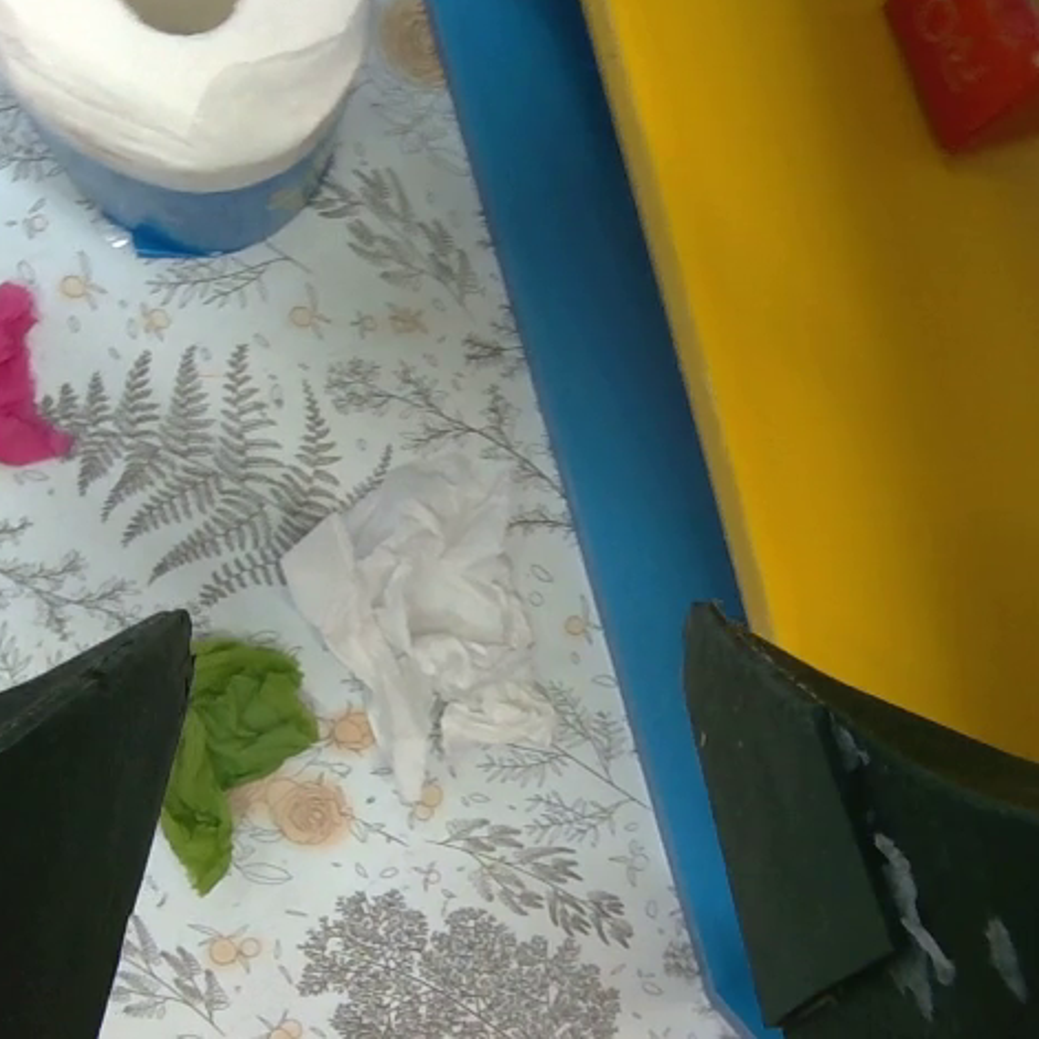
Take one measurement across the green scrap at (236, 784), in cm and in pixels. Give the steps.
Physical span ~ 9.1 cm
Edge pixels: (217, 881), (264, 648)
Span in pixels = sqrt((264 - 217)**2 + (881 - 648)**2) = 238 px
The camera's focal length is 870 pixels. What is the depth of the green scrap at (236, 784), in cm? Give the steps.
Depth = focal length * physical span / span in pixels = 870 * 9.1 / 238 = 33.3 cm
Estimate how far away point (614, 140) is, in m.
0.369
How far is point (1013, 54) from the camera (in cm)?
21.4
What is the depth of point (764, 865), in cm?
11.1
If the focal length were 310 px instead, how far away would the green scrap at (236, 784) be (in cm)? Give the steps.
Depth = focal length * physical span / span in pixels = 310 * 9.1 / 238 = 11.9 cm
